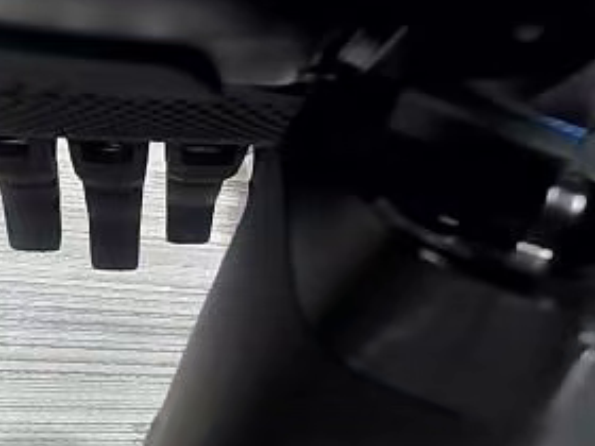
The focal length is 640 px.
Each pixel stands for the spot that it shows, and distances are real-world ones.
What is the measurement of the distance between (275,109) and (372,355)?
0.090 ft

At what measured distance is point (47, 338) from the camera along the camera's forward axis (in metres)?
0.597

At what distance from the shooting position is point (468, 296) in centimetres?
6.3

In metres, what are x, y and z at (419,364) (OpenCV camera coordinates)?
(0.012, 0.014, 0.065)

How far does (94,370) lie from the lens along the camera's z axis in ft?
1.967

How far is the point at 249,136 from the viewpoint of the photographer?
3.10 inches

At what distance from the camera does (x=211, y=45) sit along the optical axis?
5.9 cm

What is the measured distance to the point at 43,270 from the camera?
2.055 ft

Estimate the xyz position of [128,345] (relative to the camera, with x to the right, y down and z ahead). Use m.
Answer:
(-0.170, 0.123, 0.624)

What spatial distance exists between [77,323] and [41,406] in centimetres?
8.8

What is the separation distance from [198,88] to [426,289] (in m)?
0.029

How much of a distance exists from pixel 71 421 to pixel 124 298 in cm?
13.6

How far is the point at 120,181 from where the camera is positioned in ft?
0.425

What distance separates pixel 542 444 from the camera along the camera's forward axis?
0.070 meters

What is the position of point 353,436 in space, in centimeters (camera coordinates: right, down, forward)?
(0.6, 2.2, 6.7)

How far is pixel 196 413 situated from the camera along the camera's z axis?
7.6cm

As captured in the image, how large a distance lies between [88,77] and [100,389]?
0.584m
